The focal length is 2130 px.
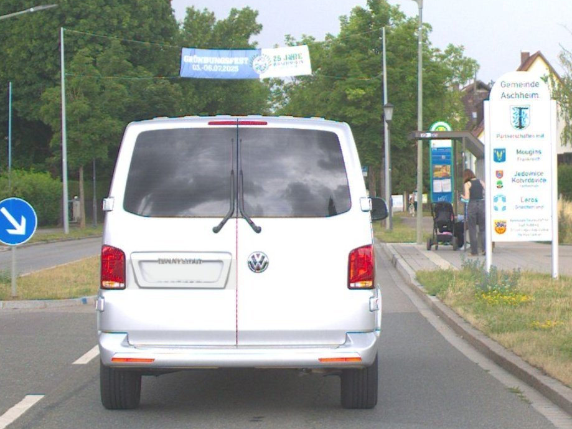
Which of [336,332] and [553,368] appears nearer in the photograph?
[336,332]

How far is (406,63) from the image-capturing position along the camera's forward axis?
7624 centimetres

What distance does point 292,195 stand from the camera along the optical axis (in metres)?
13.4

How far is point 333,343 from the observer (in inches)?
525

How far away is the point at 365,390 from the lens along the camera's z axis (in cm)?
1340

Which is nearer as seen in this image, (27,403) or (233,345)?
(233,345)

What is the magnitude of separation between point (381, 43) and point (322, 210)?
207ft

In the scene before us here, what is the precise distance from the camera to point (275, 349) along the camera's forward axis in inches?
524

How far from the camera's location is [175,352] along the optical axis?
13335 mm

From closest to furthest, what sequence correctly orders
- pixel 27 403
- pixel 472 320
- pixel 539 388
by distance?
pixel 27 403
pixel 539 388
pixel 472 320

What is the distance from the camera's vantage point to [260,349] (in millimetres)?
13314

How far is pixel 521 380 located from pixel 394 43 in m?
60.4

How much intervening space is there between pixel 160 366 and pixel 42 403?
180 cm

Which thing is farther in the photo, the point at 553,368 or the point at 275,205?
the point at 553,368

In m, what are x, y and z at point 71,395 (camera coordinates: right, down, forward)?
(-1.54, 1.29, 15.37)

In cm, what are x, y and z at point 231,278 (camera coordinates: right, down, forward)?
(-34, 39, 1333)

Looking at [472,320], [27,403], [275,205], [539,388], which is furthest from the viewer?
[472,320]

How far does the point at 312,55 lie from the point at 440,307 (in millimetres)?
46616

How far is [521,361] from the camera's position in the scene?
17.5 metres

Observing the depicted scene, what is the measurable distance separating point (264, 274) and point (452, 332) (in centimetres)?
908

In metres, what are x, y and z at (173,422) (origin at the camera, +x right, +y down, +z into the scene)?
(-0.71, 1.31, 13.57)

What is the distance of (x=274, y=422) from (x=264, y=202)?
55.5 inches

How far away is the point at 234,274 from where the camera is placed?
13.2m
